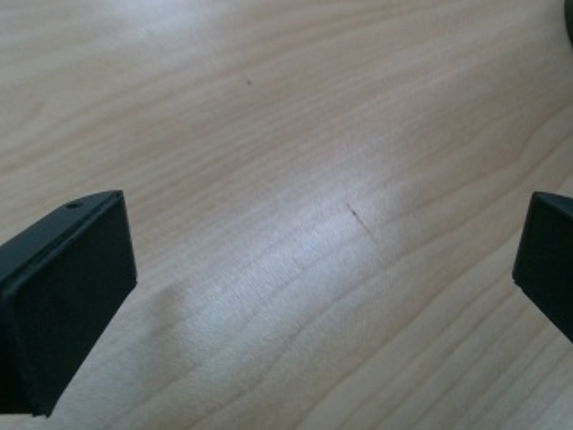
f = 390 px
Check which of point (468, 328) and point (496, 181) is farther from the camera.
Point (496, 181)

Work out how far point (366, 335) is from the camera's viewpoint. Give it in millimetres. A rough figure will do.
Roughly 121 mm

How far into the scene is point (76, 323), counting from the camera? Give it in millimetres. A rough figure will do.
Roughly 72 mm

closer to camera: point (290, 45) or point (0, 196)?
Point (0, 196)

